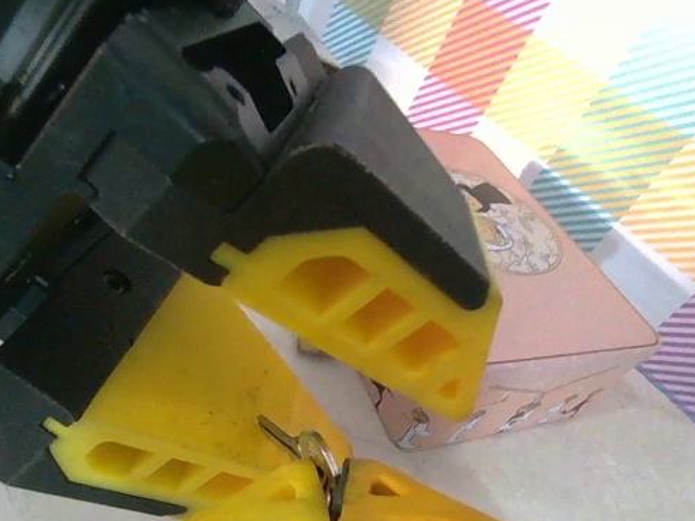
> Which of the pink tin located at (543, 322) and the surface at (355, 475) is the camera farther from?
the pink tin located at (543, 322)
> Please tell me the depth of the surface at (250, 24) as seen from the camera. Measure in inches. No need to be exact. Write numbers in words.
three inches
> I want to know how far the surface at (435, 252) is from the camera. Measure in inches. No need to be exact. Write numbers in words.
three inches
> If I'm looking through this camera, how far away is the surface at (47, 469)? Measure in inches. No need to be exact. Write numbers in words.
four inches
